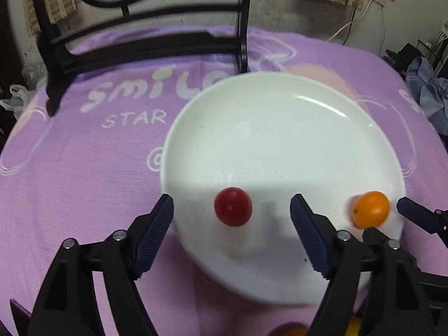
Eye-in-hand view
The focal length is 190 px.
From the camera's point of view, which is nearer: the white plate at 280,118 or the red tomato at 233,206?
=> The red tomato.
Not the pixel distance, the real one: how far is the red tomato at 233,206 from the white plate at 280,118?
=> 132 mm.
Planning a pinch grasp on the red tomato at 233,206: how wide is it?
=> 29 mm.
